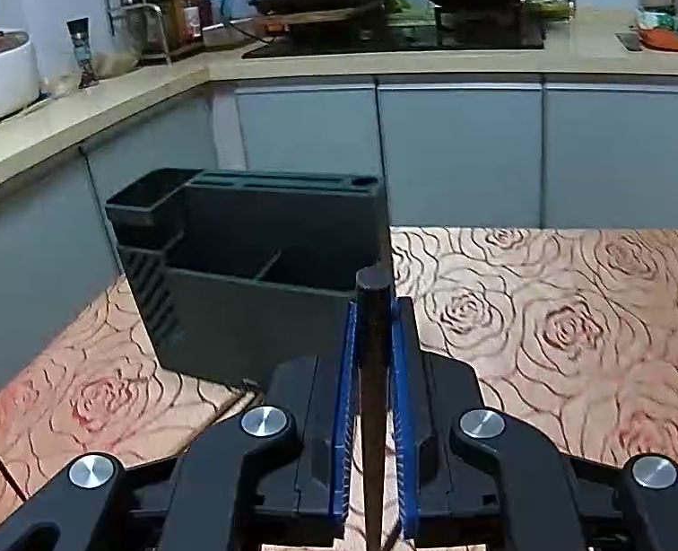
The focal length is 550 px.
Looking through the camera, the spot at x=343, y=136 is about 49.2 inches away.
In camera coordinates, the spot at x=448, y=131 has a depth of 45.5 inches.
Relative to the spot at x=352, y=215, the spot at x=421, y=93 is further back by 30.1 inches.
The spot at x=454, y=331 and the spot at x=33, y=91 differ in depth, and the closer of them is the spot at x=454, y=331.
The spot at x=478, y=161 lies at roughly 46.0 inches from the camera.
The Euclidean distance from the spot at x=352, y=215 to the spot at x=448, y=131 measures 34.1 inches.
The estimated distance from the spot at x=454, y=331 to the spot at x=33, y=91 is 45.7 inches.
